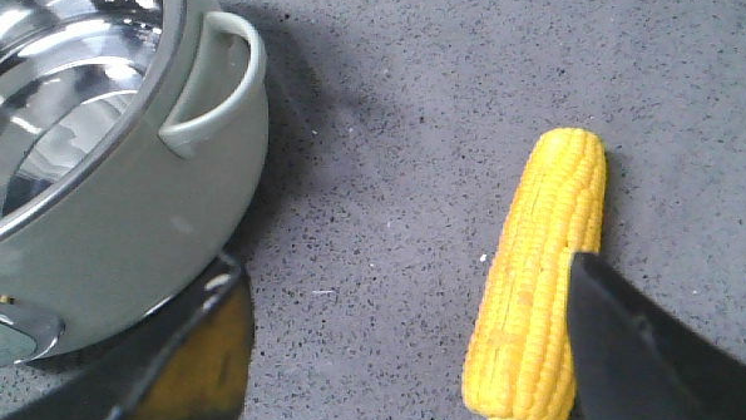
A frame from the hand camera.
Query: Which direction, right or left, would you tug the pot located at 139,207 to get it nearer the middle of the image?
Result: Right.
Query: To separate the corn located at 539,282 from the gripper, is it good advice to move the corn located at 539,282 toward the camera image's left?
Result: No.
